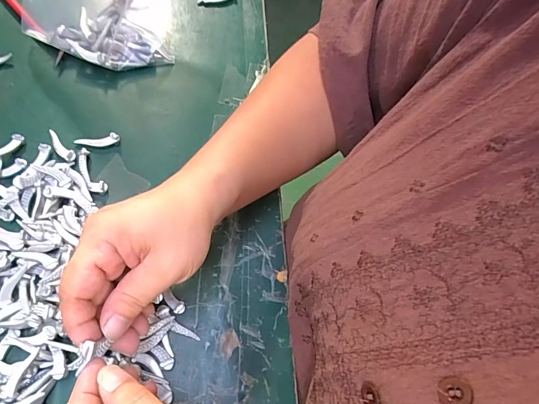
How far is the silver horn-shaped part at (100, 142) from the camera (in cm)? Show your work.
Edge pixels: (75, 144), (119, 136)
True size ≈ 4.0 cm
Size in the image = √((119 - 75)² + (144 - 136)²) = 45 px
Focal length ≈ 370 px
Distance = focal length · true size / size in the image = 370 · 4.0 / 45 = 32.9 cm
